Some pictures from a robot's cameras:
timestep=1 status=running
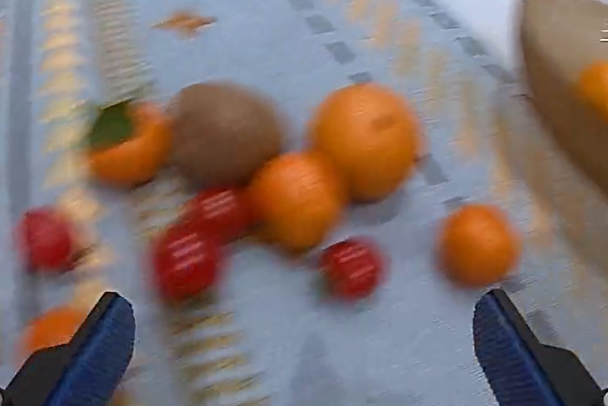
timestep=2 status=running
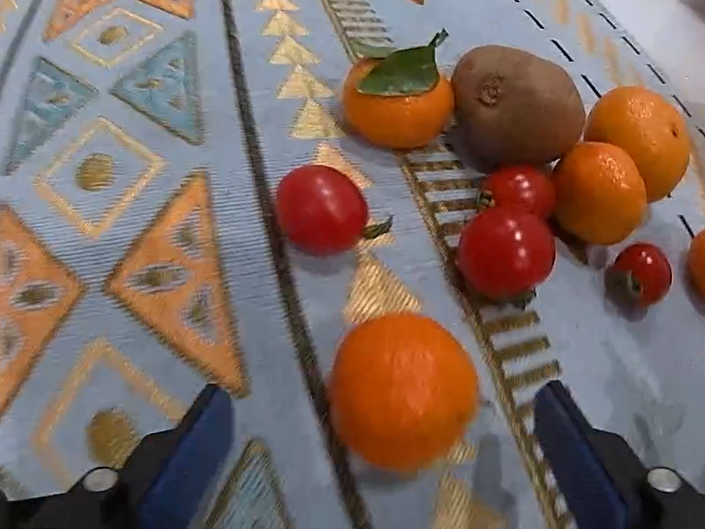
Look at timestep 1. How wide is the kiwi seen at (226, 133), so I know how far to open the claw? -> 2.2 in
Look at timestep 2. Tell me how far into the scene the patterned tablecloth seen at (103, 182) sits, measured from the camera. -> 5.8 in
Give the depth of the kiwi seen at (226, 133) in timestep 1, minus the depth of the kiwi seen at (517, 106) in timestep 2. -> 2.8 in
